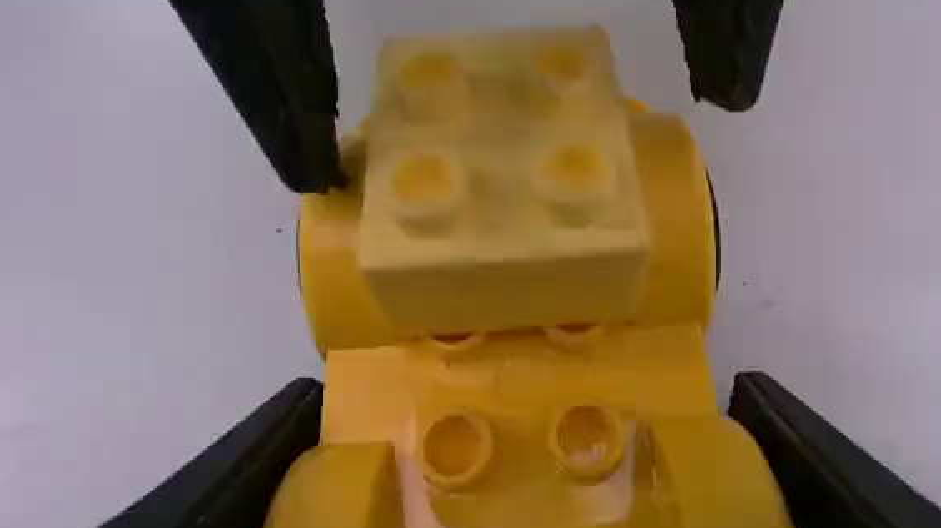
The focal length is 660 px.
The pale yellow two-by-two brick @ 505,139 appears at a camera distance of 8.1 centimetres.
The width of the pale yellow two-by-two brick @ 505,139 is 3.3 centimetres.
